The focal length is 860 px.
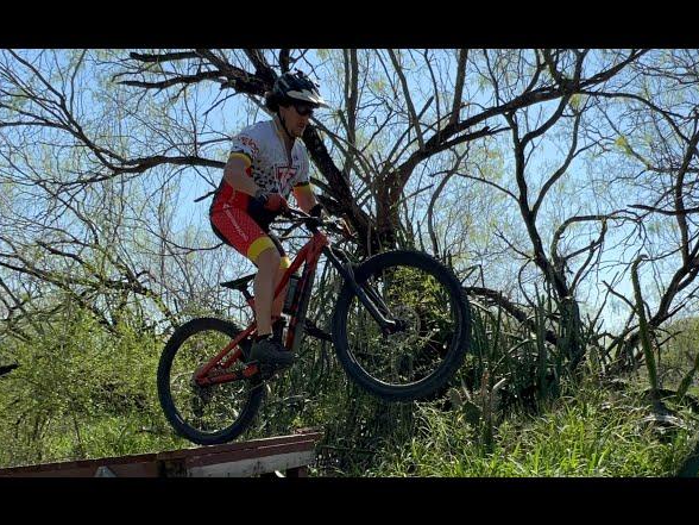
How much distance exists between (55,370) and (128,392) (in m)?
0.79

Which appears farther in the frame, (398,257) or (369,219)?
(369,219)

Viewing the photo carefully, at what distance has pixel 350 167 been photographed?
10.2m

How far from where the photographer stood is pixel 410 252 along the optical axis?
4.41 metres

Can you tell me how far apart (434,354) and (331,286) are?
1383mm

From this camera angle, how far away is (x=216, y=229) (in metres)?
4.89

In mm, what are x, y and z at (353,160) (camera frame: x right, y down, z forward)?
(48, -1174, 9899)

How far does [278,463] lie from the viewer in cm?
513

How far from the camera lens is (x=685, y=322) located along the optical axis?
11.0 metres

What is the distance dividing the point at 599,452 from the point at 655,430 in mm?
780

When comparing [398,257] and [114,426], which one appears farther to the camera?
[114,426]

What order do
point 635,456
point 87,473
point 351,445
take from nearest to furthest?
point 87,473
point 635,456
point 351,445

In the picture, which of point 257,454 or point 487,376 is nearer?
point 257,454

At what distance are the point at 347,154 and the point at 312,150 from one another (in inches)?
16.0

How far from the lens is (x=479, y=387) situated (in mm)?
8124

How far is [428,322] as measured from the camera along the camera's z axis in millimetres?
8159

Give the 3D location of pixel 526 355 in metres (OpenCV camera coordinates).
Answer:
(1.68, 0.88, 8.18)

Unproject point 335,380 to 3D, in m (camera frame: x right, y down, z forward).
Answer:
(-0.13, 1.14, 8.34)

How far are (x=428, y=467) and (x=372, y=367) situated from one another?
3.66 feet

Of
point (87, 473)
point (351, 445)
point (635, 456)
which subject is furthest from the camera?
point (351, 445)

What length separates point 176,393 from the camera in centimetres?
701

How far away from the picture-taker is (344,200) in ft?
31.9

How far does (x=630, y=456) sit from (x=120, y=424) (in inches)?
193
